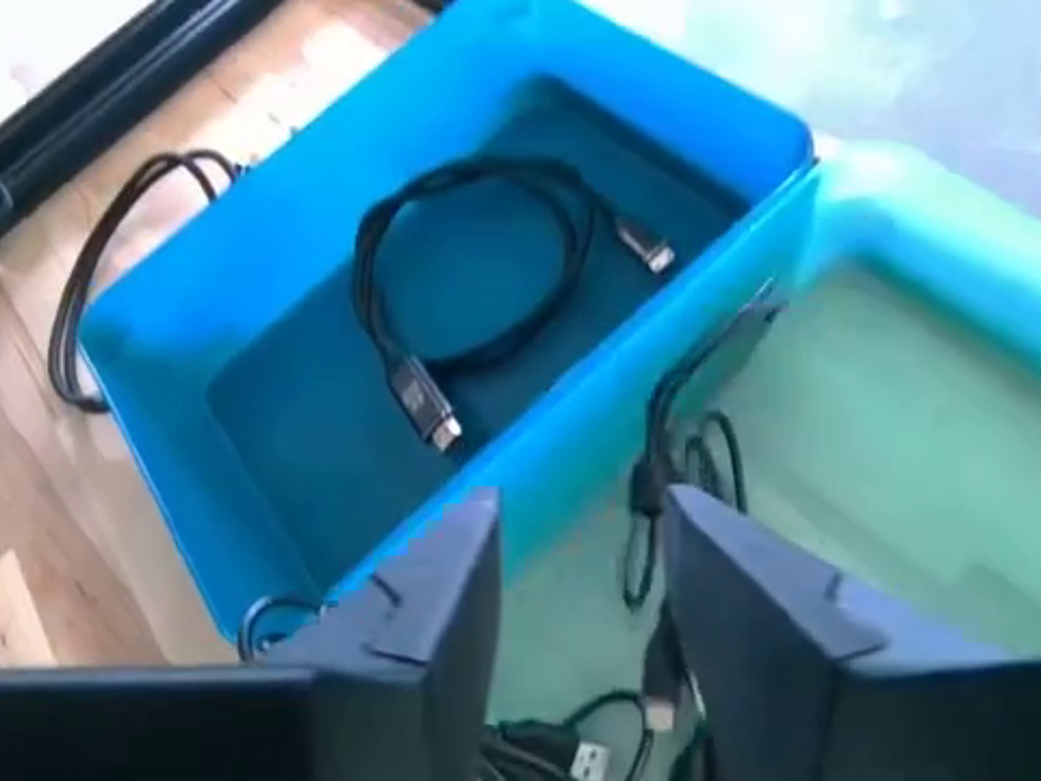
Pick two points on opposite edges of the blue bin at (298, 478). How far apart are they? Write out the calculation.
Actual size ≈ 25.9 cm
Opposite edges: (176, 541), (729, 85)
Apparent size = sqrt((729 - 176)^2 + (541 - 85)^2) = 717 px
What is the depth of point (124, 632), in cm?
30.8
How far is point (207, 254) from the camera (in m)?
0.319
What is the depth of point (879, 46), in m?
0.332
